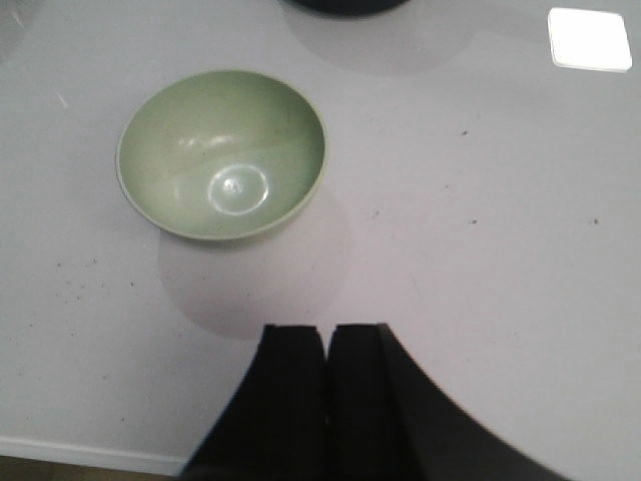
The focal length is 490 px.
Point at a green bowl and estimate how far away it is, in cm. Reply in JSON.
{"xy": [221, 154], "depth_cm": 38.6}
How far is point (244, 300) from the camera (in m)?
0.330
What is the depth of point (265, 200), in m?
0.366
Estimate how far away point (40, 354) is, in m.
0.312
